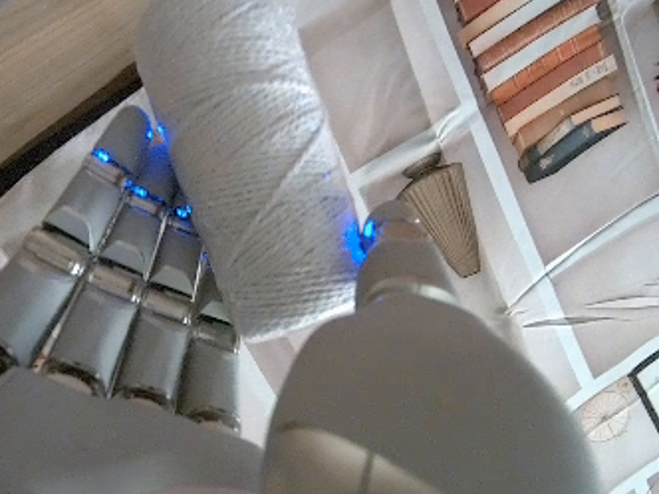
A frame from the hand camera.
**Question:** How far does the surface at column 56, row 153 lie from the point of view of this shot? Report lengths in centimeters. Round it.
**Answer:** 39 cm

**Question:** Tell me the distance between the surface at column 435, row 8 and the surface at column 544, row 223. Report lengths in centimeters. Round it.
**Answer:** 25 cm

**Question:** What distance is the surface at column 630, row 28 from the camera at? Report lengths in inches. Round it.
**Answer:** 22 in

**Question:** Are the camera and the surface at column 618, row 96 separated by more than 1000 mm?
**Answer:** nope

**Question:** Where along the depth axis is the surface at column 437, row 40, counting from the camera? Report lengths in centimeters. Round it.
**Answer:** 50 cm

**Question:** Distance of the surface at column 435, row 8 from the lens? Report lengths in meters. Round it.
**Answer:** 0.50 m

